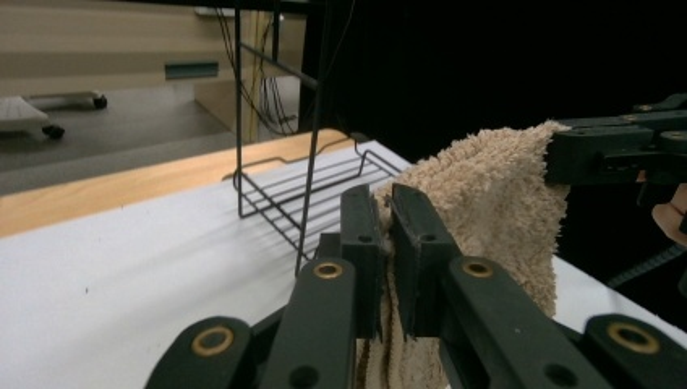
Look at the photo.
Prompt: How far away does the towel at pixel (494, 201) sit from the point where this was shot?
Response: 15.5 centimetres.

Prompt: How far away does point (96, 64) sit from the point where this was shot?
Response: 116.5 centimetres.

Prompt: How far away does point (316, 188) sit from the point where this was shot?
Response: 46.5 centimetres.

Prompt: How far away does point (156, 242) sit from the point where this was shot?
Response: 34.3 centimetres.

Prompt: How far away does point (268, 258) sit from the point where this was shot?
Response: 35.5 centimetres.

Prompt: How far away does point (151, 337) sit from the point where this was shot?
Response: 26.7 centimetres.

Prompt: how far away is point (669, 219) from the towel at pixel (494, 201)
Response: 11.6 centimetres.

